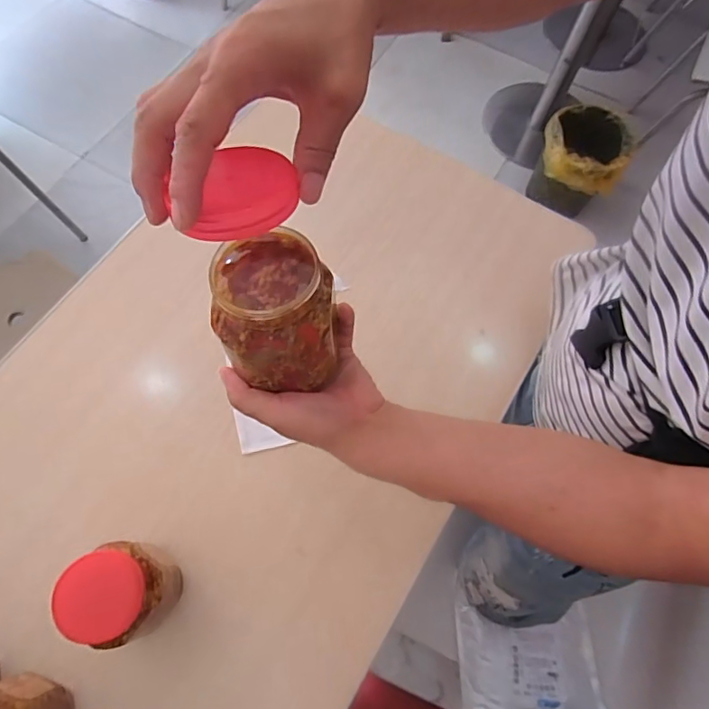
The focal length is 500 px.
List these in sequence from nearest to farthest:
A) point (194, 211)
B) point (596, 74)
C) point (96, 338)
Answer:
point (194, 211) → point (96, 338) → point (596, 74)

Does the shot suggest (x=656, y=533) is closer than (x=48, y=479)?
Yes

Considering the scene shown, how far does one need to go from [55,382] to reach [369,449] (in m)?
0.420

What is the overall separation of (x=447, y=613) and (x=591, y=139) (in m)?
1.342

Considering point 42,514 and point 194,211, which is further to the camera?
point 42,514

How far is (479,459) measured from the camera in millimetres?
349

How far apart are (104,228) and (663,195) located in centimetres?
155.6

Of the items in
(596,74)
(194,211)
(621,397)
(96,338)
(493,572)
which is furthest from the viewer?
(596,74)

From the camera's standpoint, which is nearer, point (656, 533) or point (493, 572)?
point (656, 533)

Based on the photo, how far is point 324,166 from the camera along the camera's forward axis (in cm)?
26.9

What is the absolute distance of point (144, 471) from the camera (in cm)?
55.3

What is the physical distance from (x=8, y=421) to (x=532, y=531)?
21.64 inches

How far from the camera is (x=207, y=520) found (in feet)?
1.778

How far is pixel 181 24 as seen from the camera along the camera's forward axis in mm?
1873

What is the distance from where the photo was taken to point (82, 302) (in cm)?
61.4

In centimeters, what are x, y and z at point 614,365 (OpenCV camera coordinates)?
(21.0, 0.9, 40.5)

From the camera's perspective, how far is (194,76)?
0.241 meters

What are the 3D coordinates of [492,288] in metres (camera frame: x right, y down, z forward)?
(0.184, -0.088, 0.667)

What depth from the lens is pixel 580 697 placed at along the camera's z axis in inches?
30.05

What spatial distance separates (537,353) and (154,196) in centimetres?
51.1

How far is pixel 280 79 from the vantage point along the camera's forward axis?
23.8 centimetres

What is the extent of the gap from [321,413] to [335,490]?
0.226 metres

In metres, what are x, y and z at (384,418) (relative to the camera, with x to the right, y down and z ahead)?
(0.023, 0.047, 0.374)
